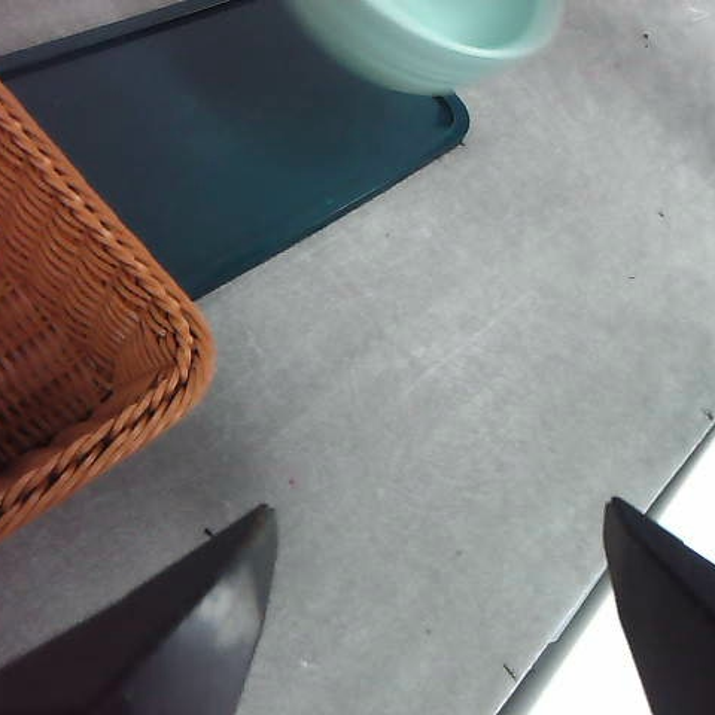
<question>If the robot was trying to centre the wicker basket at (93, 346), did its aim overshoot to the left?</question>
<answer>no</answer>
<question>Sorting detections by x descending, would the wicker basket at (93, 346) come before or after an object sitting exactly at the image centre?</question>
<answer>after</answer>
